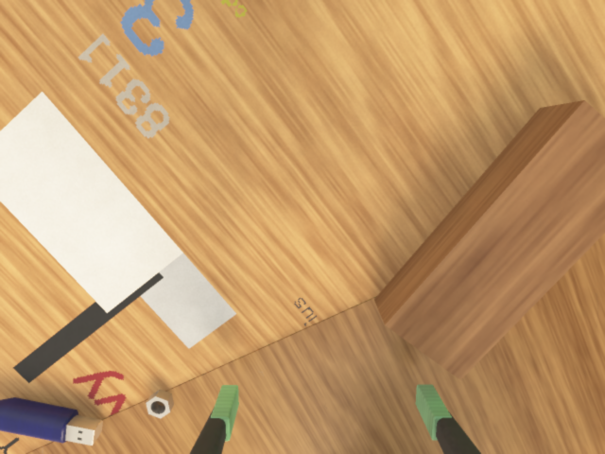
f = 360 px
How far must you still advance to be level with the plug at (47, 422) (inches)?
0.2 in
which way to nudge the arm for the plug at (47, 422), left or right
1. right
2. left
2
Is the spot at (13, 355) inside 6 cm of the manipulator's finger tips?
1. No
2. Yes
1
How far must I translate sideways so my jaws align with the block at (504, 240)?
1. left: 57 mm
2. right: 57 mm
2
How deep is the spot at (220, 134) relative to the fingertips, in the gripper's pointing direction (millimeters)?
11 mm
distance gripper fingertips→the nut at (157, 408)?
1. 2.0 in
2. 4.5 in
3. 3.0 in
3
